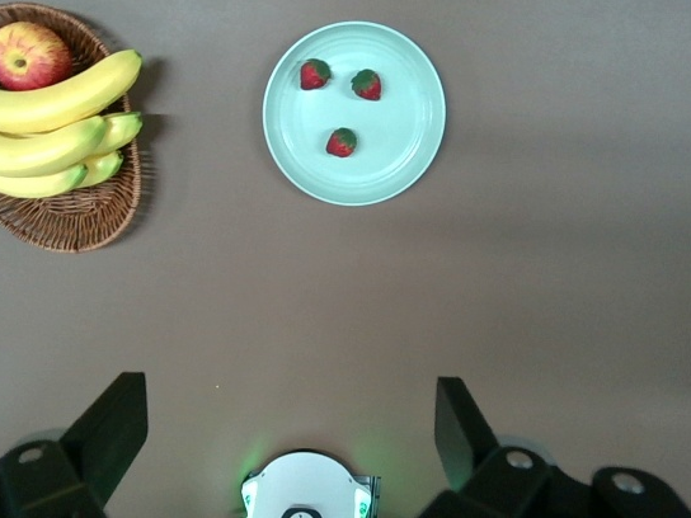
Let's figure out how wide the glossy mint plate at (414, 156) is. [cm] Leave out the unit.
20.1

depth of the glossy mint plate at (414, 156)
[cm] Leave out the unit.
56.1

